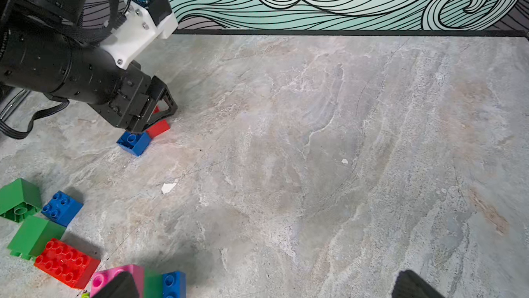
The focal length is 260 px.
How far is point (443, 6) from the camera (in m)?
0.48
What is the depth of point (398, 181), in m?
0.35
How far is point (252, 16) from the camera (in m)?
0.55
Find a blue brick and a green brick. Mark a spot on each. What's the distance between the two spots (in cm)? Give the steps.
Blue brick: at (61, 209), depth ~ 34.2 cm
Green brick: at (17, 198), depth ~ 34.3 cm
Gap across the image ~ 6.0 cm
Depth gap = 34.3 - 34.2 = 0.1 cm
Total distance = sqrt(gap across the image**2 + depth gap**2) = sqrt(6.0**2 + 0.1**2) = 6.0 cm
